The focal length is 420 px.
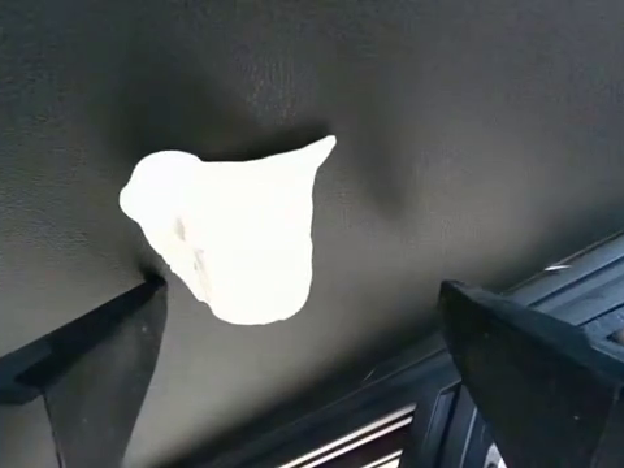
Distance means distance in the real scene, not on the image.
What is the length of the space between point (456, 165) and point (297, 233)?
0.138ft

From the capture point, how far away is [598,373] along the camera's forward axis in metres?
0.067

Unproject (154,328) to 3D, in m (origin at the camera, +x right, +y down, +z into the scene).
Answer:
(-0.037, 0.022, 0.095)

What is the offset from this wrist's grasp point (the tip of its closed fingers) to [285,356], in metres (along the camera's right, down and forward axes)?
(-0.010, 0.023, 0.032)

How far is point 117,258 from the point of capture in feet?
0.295

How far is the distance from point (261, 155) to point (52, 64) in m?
0.038

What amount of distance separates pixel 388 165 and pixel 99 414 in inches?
2.95

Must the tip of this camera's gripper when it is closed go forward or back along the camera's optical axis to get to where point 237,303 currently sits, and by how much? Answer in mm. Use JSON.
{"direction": "back", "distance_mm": 23}

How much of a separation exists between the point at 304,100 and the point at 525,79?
1.82 inches

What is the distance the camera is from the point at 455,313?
10.5cm

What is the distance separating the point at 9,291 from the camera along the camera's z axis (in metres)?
0.088

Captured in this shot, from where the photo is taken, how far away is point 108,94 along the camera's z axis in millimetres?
65

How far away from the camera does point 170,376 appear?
13.0 cm

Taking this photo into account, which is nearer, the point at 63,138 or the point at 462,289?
the point at 63,138

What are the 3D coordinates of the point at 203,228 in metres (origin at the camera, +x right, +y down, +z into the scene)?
(-0.021, -0.001, 0.079)

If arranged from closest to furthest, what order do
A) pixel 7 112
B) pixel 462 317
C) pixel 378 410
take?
1. pixel 7 112
2. pixel 462 317
3. pixel 378 410

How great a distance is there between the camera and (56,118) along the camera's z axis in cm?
6.5

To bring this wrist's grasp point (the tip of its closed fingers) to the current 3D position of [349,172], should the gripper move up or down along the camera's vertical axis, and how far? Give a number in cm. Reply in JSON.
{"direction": "up", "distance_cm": 3.2}

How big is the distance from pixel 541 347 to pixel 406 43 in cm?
5.9

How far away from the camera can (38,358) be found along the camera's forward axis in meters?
0.063

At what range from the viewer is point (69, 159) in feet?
0.233

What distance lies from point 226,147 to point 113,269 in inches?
1.58

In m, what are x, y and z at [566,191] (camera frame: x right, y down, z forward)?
(0.068, -0.011, 0.119)

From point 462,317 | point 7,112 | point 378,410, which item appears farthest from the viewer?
point 378,410

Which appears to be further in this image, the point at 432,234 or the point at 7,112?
the point at 432,234

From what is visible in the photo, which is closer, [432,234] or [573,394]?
[573,394]

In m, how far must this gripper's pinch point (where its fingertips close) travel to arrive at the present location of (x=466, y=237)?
0.047
